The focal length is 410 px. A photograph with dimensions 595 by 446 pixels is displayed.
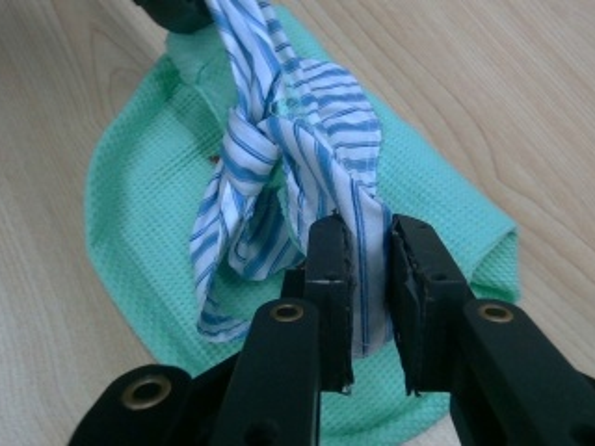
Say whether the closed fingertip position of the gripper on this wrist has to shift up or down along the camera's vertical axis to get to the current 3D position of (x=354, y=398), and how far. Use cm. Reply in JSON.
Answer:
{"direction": "down", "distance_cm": 5.7}

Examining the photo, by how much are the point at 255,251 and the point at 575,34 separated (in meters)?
0.230

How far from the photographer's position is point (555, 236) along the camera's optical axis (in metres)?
0.172

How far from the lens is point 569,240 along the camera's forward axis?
0.564ft

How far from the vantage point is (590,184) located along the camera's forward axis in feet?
0.600

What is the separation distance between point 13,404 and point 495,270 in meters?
0.179

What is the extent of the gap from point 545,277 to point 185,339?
150 mm

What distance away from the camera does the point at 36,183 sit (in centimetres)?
17.7

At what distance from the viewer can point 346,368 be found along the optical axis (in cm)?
7.5

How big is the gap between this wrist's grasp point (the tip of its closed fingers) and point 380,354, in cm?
6.0

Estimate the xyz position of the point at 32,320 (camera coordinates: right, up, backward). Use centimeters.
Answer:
(-9.6, -3.6, -15.6)

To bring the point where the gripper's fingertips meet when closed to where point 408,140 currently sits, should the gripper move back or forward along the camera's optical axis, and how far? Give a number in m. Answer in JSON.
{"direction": "forward", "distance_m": 0.061}

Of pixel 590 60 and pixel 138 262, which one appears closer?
pixel 138 262

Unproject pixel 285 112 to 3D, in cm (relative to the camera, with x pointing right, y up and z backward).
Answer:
(-0.3, 2.7, -10.1)

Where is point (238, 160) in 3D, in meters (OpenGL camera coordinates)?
(-0.014, 0.015, -0.100)

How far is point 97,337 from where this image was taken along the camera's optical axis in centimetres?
15.4

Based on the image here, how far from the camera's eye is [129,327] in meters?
0.155

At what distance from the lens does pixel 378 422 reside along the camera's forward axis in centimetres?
14.0

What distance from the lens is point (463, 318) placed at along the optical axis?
0.214ft

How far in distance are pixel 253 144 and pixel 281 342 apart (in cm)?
5.3

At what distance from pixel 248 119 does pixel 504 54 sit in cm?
18.3

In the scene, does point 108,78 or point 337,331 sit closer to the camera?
point 337,331

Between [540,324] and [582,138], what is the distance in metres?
0.104

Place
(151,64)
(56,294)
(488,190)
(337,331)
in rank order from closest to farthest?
(337,331), (56,294), (488,190), (151,64)

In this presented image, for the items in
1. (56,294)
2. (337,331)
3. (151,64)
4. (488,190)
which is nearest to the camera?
(337,331)

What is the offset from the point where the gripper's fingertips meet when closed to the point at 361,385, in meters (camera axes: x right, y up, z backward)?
(0.004, -0.053, -0.035)

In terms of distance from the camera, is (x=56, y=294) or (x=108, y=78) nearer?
(x=56, y=294)
